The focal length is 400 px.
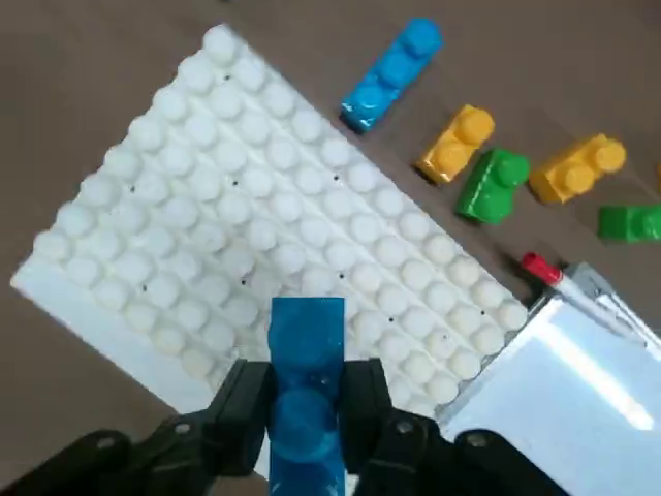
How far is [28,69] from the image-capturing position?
34.6 cm

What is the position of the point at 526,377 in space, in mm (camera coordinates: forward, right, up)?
(388, 188, -123)

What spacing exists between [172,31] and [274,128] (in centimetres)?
13.0

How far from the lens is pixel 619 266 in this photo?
15.97 inches

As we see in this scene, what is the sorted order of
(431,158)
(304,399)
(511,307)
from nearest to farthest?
(304,399) → (431,158) → (511,307)

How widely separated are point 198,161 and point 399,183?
0.598 ft

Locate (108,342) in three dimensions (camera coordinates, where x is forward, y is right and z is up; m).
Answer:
(0.370, -0.210, -0.084)

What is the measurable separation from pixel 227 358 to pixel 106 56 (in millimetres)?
288

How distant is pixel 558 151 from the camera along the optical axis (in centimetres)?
38.5

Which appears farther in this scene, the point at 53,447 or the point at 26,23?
the point at 53,447

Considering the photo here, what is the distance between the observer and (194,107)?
0.332 m

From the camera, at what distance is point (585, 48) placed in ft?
1.228

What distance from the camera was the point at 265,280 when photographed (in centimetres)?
35.1

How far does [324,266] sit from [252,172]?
102mm

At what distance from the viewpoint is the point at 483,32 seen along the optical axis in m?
0.367

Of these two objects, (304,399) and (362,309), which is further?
(362,309)

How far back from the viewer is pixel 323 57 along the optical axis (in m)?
0.361

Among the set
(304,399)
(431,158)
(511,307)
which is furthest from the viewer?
(511,307)

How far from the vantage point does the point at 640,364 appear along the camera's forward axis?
1.293 ft

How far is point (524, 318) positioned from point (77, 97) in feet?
1.472

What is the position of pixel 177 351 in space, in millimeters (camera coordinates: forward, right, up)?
(357, -140, -89)

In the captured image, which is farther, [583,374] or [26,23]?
[583,374]

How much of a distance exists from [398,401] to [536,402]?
0.143 m
